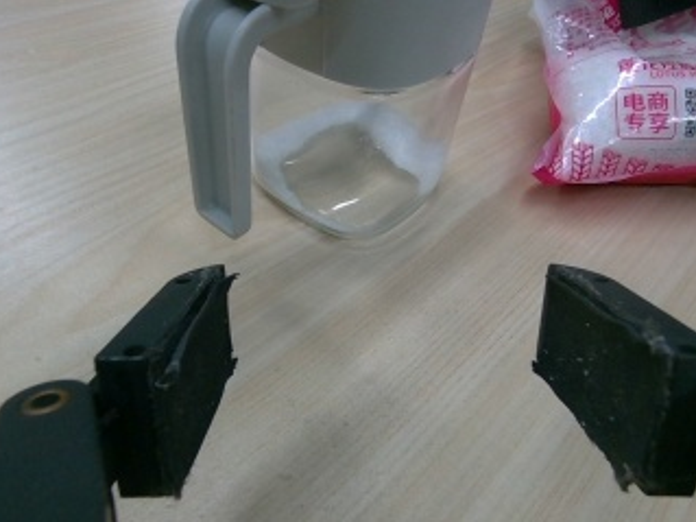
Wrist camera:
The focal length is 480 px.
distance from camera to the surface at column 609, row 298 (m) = 0.082
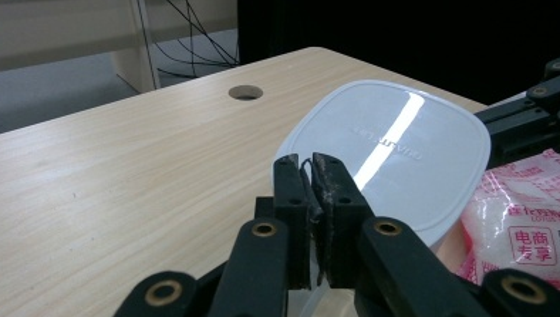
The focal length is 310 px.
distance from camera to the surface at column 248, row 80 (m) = 0.476
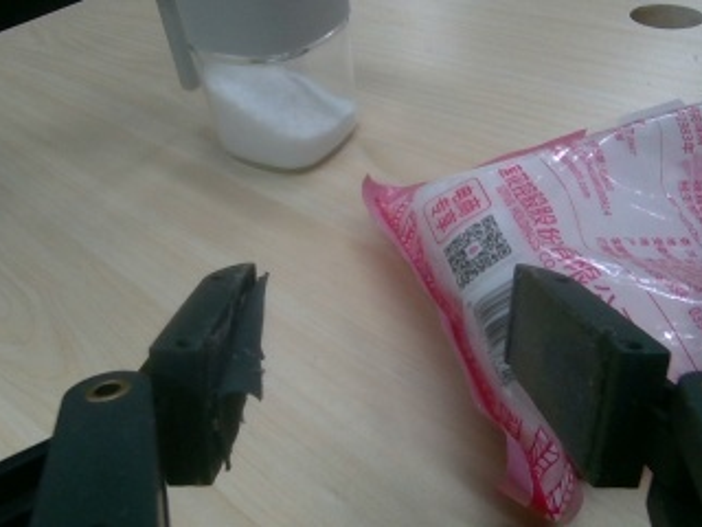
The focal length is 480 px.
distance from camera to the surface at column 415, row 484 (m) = 0.152
